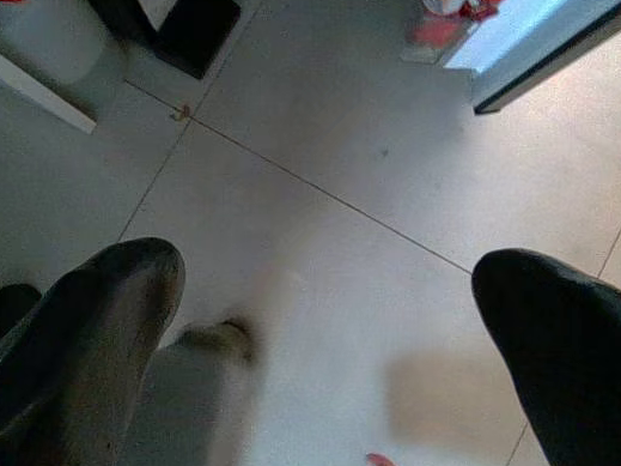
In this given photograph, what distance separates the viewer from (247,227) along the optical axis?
24.74 inches

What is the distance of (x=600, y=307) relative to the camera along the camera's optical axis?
0.237 ft

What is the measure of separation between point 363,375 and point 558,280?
59.2 cm

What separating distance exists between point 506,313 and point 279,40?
1.986 ft

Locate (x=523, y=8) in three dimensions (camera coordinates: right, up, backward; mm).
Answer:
(197, 207, -440)

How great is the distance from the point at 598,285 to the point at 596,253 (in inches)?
27.07

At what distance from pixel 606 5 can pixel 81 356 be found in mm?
464

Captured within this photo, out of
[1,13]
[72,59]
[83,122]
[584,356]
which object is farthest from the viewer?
[83,122]

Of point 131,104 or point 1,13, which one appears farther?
point 131,104

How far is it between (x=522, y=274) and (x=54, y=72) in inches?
20.92

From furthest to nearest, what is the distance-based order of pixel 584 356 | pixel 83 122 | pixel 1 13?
pixel 83 122
pixel 1 13
pixel 584 356

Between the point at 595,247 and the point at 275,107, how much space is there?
0.475 meters

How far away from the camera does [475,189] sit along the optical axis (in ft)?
2.140

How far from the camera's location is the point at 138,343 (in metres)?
0.083

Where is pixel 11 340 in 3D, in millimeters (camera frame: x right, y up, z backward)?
(-40, -14, -63)

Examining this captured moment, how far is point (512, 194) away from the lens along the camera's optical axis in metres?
0.658

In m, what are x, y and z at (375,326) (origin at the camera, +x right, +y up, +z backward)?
(0.084, -0.122, -0.641)

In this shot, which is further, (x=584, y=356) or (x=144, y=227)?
(x=144, y=227)

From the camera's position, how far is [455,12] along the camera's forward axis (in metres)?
0.439

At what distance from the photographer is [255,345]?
628 mm

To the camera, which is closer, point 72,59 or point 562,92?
point 72,59

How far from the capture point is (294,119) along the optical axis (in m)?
0.632

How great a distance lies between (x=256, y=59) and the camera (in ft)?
2.057
